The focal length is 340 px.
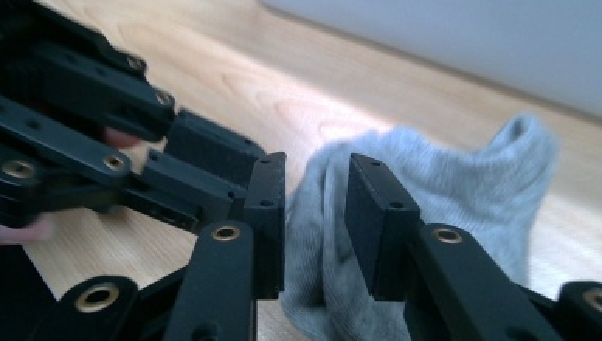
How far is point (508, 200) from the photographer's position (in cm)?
12.2

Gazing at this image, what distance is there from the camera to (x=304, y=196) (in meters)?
0.13

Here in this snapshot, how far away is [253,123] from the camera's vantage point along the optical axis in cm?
18.0

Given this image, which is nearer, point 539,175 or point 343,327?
point 343,327

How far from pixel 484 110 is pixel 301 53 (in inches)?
4.17

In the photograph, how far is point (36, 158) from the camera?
0.09 metres

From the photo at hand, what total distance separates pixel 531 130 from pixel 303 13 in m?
0.14

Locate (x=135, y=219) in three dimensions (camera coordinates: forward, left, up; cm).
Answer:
(15.9, 8.0, -2.4)

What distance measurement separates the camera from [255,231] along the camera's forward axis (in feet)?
0.24

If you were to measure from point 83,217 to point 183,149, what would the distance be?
0.09 meters

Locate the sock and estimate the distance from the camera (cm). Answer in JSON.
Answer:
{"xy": [441, 194], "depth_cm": 12.0}

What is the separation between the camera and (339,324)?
0.10 metres

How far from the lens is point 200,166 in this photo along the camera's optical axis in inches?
4.57

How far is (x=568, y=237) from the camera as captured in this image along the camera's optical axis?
126 millimetres

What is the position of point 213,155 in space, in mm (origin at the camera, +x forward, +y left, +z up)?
(115, 30, 5)

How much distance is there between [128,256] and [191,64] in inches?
5.06

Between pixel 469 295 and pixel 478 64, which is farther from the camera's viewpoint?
pixel 478 64

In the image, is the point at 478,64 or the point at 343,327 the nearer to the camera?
the point at 343,327
